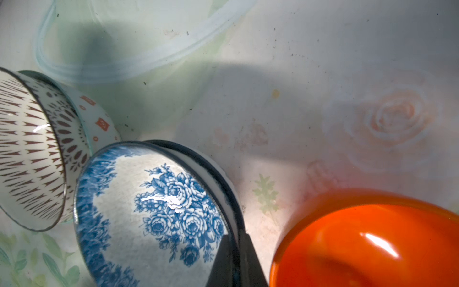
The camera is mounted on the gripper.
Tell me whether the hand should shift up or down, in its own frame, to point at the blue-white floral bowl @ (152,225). Down.
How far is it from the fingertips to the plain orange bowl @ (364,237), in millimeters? Approximately 102 millimetres.
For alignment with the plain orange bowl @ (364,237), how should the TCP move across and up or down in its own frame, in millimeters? 98 millimetres right / 21 millimetres down.
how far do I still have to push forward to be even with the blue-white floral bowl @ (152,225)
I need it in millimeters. Approximately 30 millimetres.
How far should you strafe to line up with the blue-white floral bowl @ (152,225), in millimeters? 67 millimetres left.
